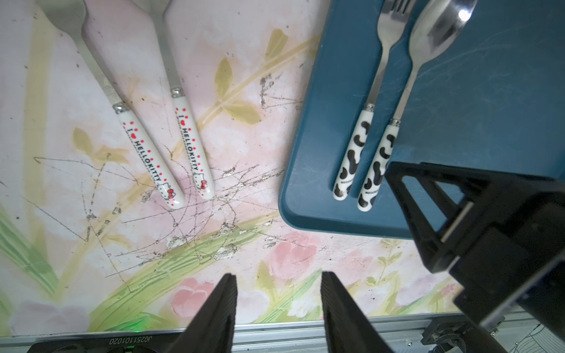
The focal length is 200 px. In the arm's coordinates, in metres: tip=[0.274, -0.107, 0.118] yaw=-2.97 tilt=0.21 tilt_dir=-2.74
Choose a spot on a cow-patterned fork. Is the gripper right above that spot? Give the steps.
Cow-patterned fork: at (395, 12)
Going straight down, the gripper lands at: (257, 182)
Offset right in the picture ≈ 0.105 m
Offset up in the picture ≈ 0.125 m
Picture right, in the arm's axes = (cos(yaw), sin(yaw)) = (cos(-2.97), sin(-2.97)) = (-0.985, -0.171)
Picture up, in the arm's axes = (-sin(yaw), cos(yaw)) = (0.171, -0.985)
Move = offset right * picture right + offset up * picture up = 0.105 * (-0.985, -0.171) + 0.125 * (0.171, -0.985) = (-0.082, -0.141) m
New position = tip + move = (0.274, -0.107) + (-0.082, -0.141) = (0.192, -0.248) m
Distance to move = sqrt((-0.082)^2 + (-0.141)^2) = 0.163 m
Lined up (within 0.02 m)? 0.163 >= 0.02, so no
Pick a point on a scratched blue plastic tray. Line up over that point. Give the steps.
Scratched blue plastic tray: at (483, 118)
Going straight down, the gripper lands at: (257, 182)
Offset right in the picture ≈ 0.228 m
Offset up in the picture ≈ 0.049 m
Picture right, in the arm's axes = (cos(yaw), sin(yaw)) = (cos(-2.97), sin(-2.97)) = (-0.985, -0.171)
Picture up, in the arm's axes = (-sin(yaw), cos(yaw)) = (0.171, -0.985)
Move = offset right * picture right + offset up * picture up = 0.228 * (-0.985, -0.171) + 0.049 * (0.171, -0.985) = (-0.216, -0.087) m
New position = tip + move = (0.274, -0.107) + (-0.216, -0.087) = (0.058, -0.194) m
Distance to move = sqrt((-0.216)^2 + (-0.087)^2) = 0.233 m
Lined up to begin with (within 0.02 m)? 0.233 >= 0.02, so no
